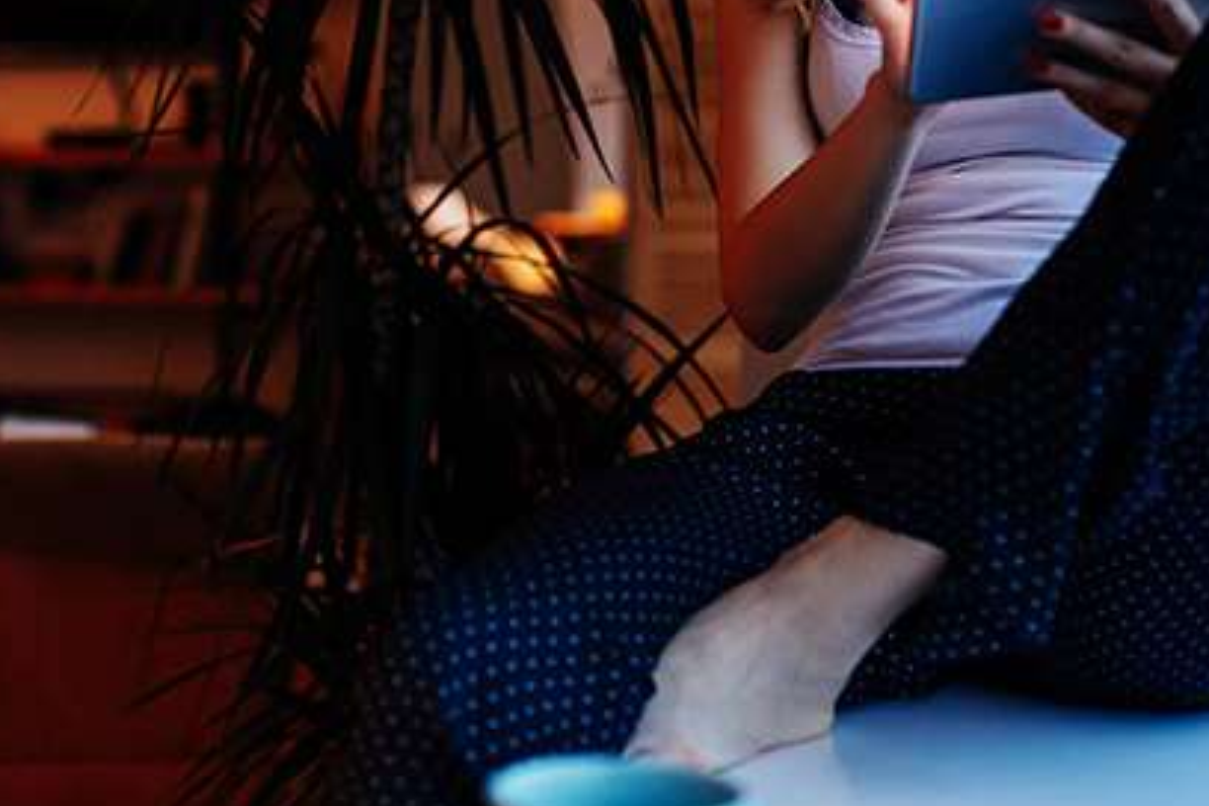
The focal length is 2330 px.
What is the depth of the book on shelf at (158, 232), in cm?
666.0
